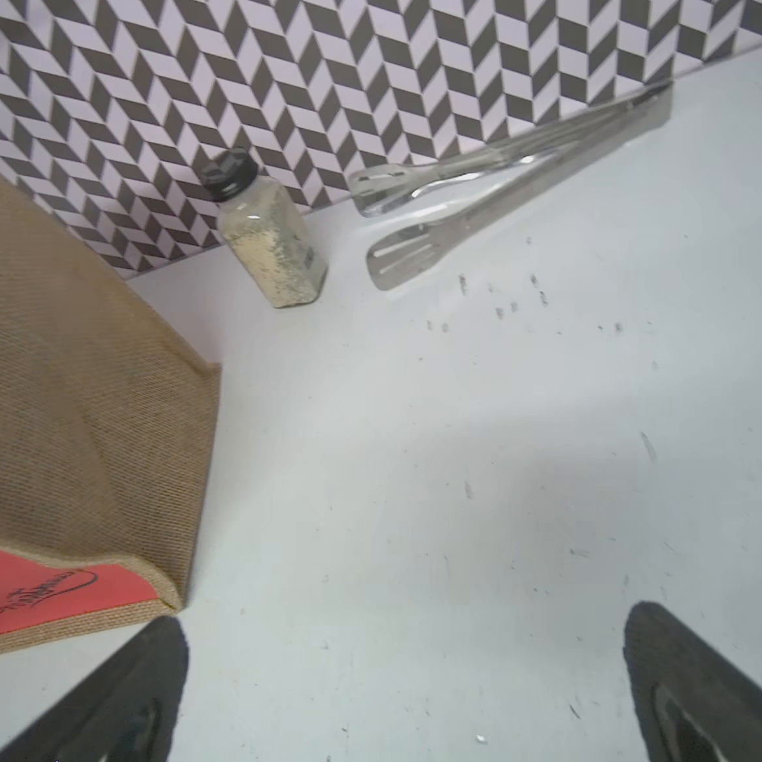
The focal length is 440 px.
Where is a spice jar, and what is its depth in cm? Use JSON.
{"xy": [263, 231], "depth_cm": 33.8}
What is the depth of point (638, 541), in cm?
20.0
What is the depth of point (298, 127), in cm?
45.0
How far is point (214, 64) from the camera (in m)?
0.41
